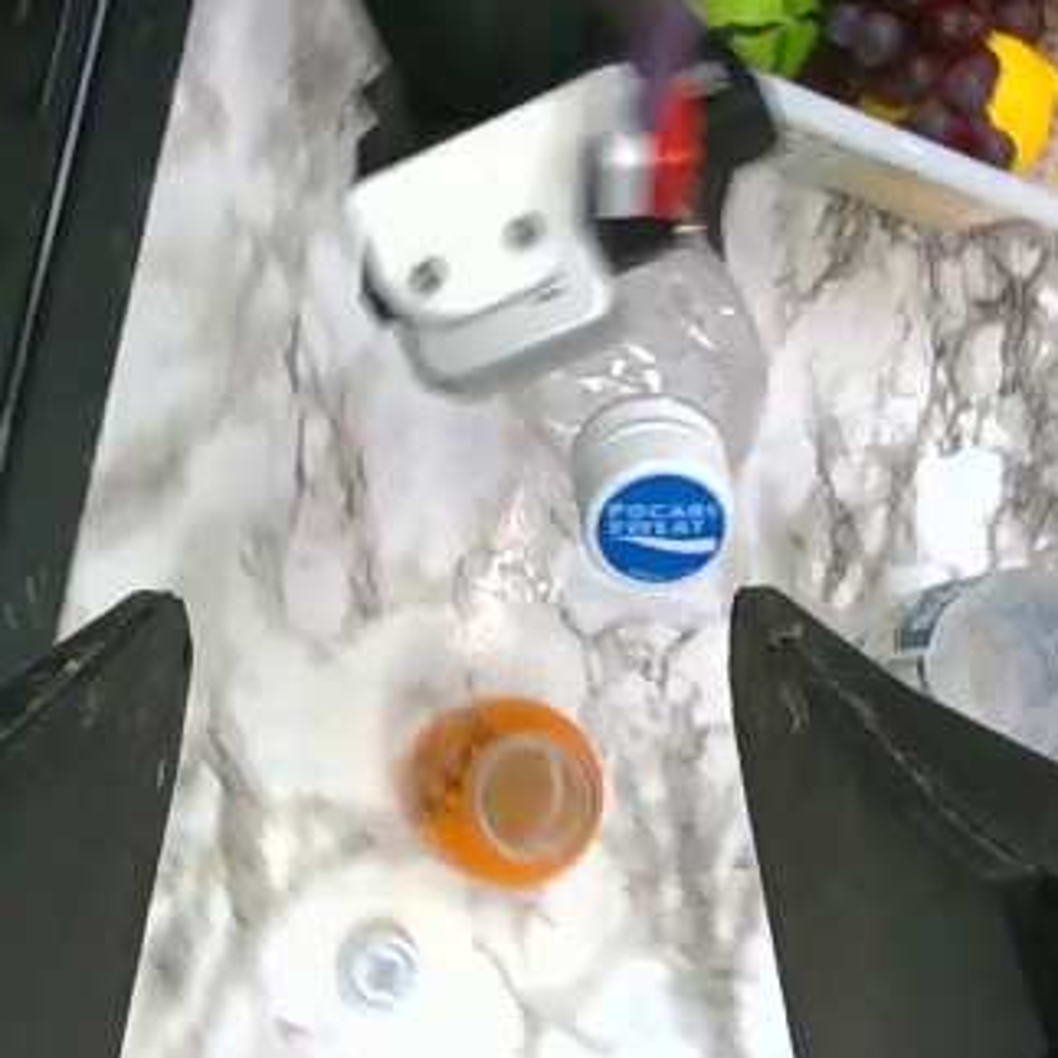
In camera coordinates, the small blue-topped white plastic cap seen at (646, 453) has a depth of 9.6 inches.
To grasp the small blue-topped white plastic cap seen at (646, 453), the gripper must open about 1.2 inches.
